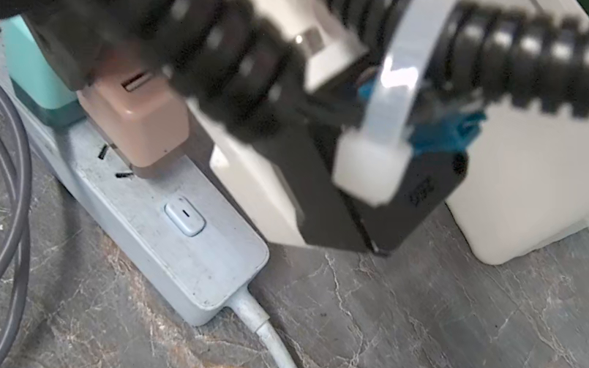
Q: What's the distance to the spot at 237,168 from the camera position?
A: approx. 105 millimeters
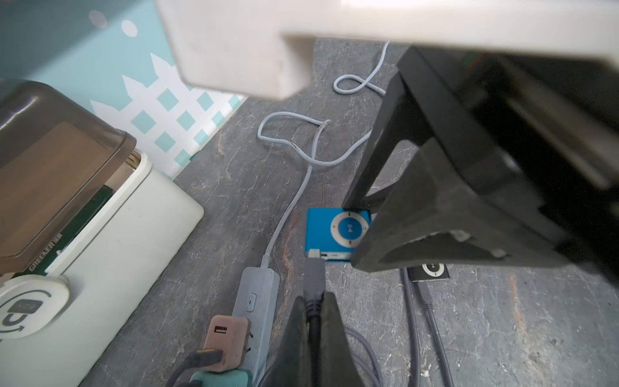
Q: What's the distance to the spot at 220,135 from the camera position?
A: approx. 475 millimeters
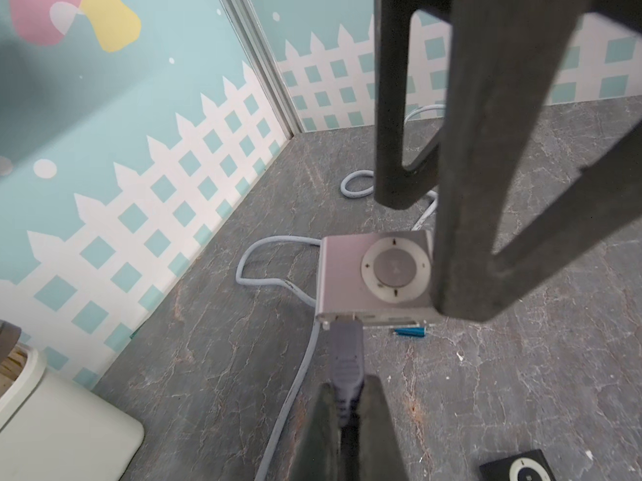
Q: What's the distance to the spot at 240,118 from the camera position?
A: approx. 634 millimeters
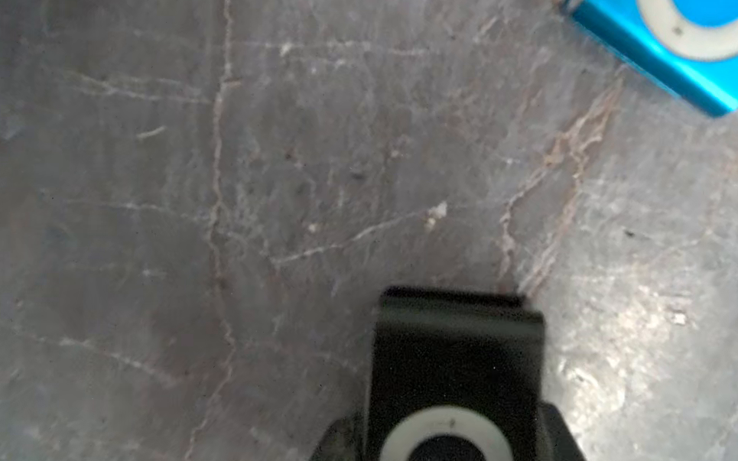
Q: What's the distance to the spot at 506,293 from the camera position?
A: approx. 92 millimeters
